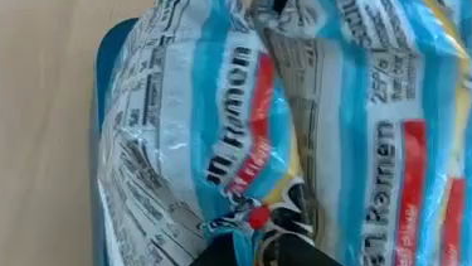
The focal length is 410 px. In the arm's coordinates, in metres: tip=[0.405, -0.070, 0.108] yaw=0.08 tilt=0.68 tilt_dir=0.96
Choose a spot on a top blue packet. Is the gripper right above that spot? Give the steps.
Top blue packet: pixel (415, 136)
Going straight down, the gripper lands at: (138, 247)
Gap right in the image: about 0.031 m
Gap up in the image: about 0.029 m
Image right, in the arm's axes = (cos(yaw), sin(yaw)) = (cos(0.08), sin(0.08)) = (0.997, 0.080)
Image up, in the arm's axes = (-sin(yaw), cos(yaw)) = (-0.080, 0.997)
Move = gap right * image right + gap up * image up = 0.031 * (0.997, 0.080) + 0.029 * (-0.080, 0.997) = (0.029, 0.031) m
Target = tip + move = (0.405, -0.070) + (0.029, 0.031) = (0.434, -0.039) m
Length of the move = sqrt(0.029^2 + 0.031^2) = 0.042 m
Lined up (within 0.02 m)? 0.042 >= 0.02, so no
